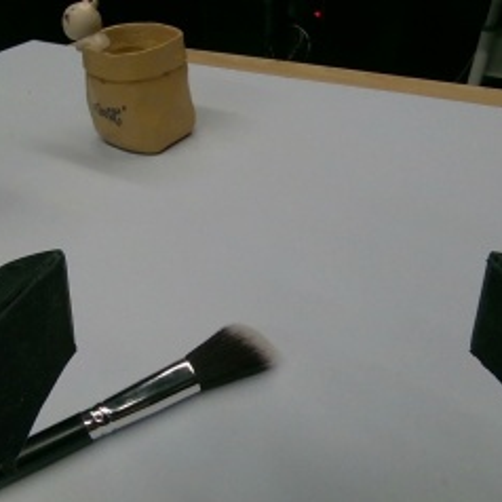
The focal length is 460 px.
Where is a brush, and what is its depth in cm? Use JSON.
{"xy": [233, 355], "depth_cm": 19.3}
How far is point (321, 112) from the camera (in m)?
0.386
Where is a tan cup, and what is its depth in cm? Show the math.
Position in the image: (138, 70)
Edges: (86, 96), (187, 82)
Size in the image = √((187 - 86)² + (96 - 82)²) = 102 px
Physical size ≈ 7.5 cm
Distance = focal length × physical size / size in the image = 460 × 7.5 / 102 = 33.8 cm
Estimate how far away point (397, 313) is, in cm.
21.4
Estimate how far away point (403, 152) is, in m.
0.326
